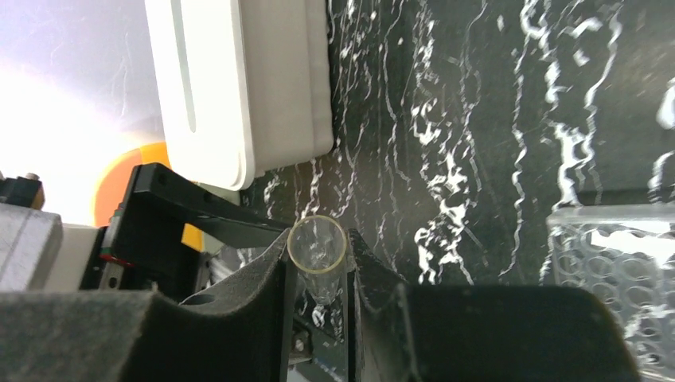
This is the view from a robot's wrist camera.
Measured from the camera, the surface at (141,89) is 715 mm away.
The image puts the surface at (229,64) at a depth of 324 mm.
Measured from the camera, the surface at (173,239) is 225 mm away.
The surface at (19,44) and the surface at (72,137) are 166 mm apart.
Going straight from the surface at (229,64) to the surface at (173,239) covers 181 mm.
